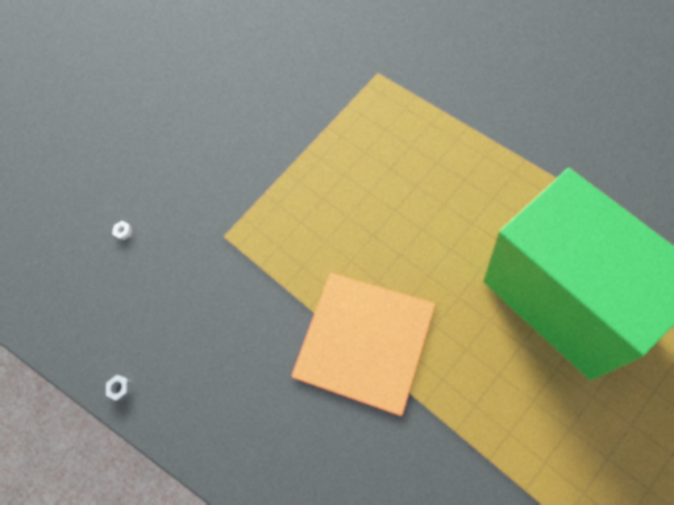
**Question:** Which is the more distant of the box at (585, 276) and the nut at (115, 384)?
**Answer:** nut

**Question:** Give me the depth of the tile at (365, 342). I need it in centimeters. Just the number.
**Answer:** 39.2

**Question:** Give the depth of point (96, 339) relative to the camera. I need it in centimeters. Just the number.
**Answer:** 43.3

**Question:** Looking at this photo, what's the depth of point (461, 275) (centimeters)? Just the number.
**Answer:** 40.2

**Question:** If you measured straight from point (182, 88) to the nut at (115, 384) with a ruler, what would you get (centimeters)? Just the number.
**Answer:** 28.6

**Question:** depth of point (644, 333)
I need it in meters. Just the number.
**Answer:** 0.274

